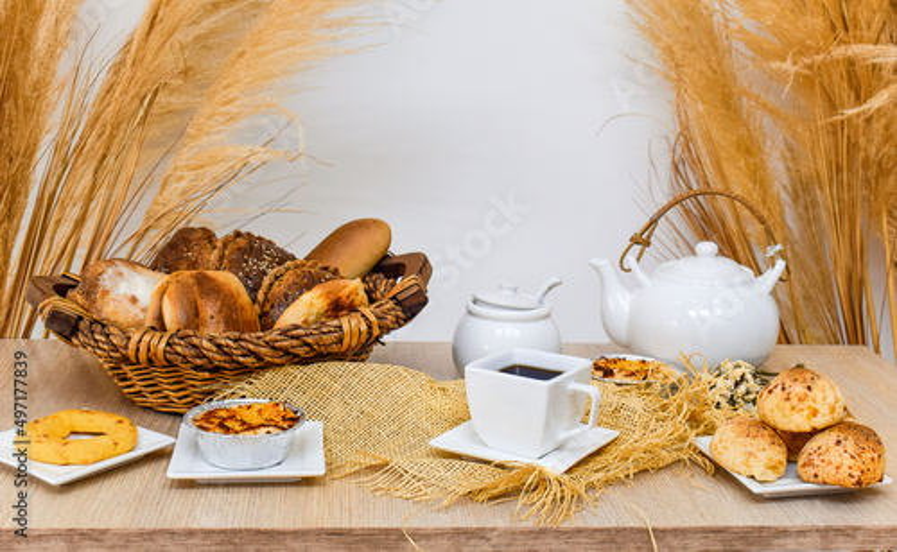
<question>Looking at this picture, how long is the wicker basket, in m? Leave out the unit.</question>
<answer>0.32</answer>
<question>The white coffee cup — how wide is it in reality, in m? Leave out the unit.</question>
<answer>0.10</answer>
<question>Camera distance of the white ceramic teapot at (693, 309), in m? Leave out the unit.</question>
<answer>1.43</answer>
